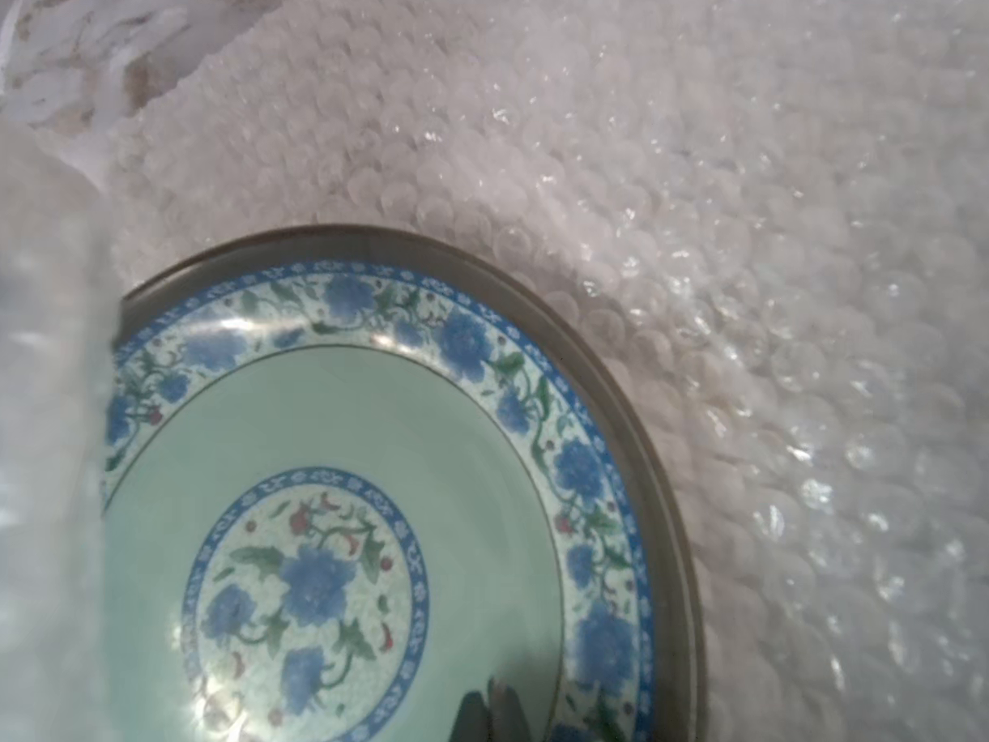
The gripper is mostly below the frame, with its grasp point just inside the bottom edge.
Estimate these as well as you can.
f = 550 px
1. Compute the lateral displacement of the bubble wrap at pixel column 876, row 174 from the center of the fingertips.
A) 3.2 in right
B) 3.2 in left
A
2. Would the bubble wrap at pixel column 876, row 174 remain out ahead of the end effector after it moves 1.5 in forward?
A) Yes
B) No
A
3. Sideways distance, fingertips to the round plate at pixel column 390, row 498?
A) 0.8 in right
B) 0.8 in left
B
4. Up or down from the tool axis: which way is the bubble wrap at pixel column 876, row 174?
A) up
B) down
A
